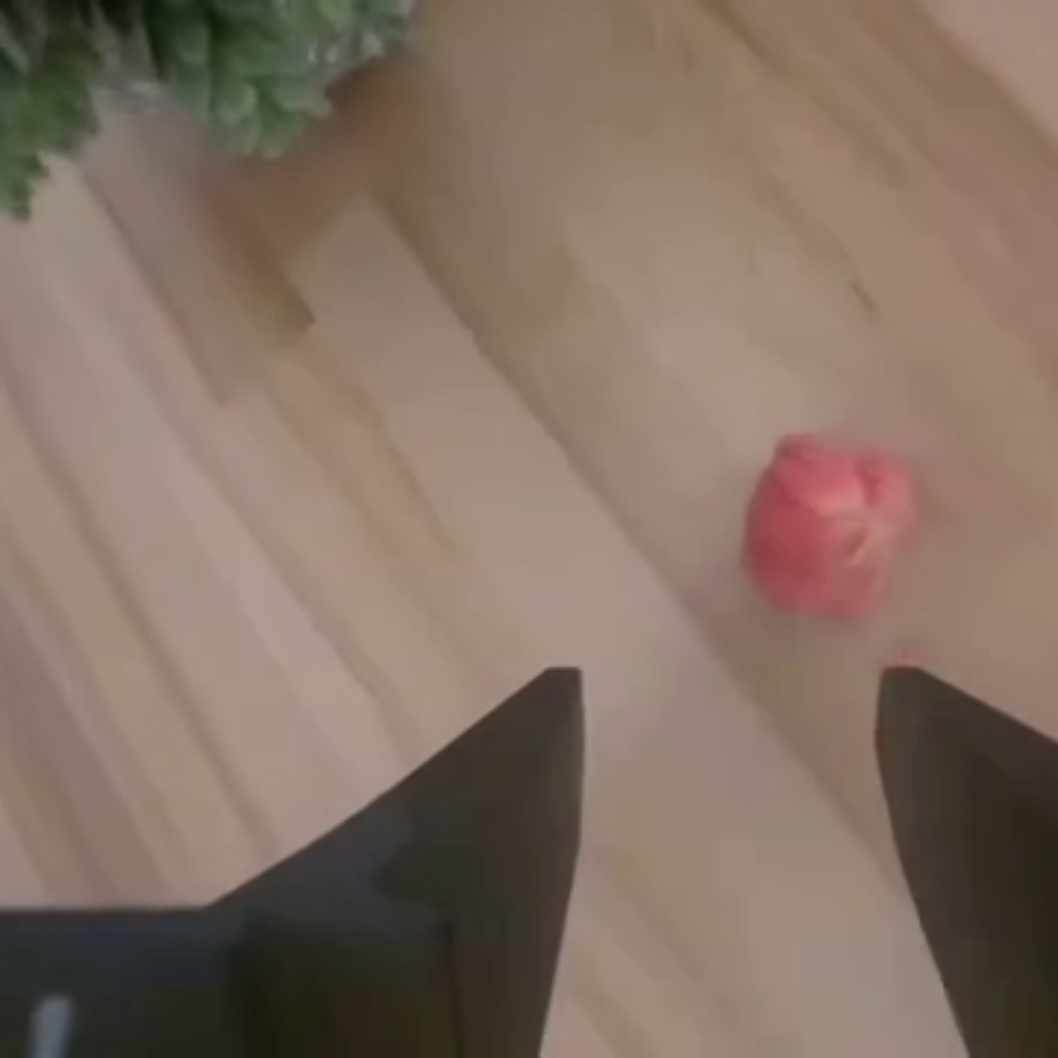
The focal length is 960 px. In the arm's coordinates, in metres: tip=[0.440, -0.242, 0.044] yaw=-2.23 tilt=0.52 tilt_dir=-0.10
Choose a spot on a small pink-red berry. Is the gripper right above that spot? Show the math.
Small pink-red berry: at (830, 527)
Where the gripper would land: (811, 671)
Error right in the image ≈ 0.005 m
Error up in the image ≈ 0.023 m
Image right, in the arm's axes = (cos(yaw), sin(yaw)) = (cos(-2.23), sin(-2.23)) = (-0.612, -0.790)
Image up, in the arm's axes = (-sin(yaw), cos(yaw)) = (0.790, -0.612)
Move = error right × image right + error up × image up = 0.005 × (-0.612, -0.790) + 0.023 × (0.790, -0.612) = (0.015, -0.018) m
New position = tip + move = (0.440, -0.242) + (0.015, -0.018) = (0.455, -0.260) m
Distance to move = √(0.015² + (-0.018)²) = 0.023 m
Lined up (within 0.02 m)? 0.023 ≥ 0.02, so no
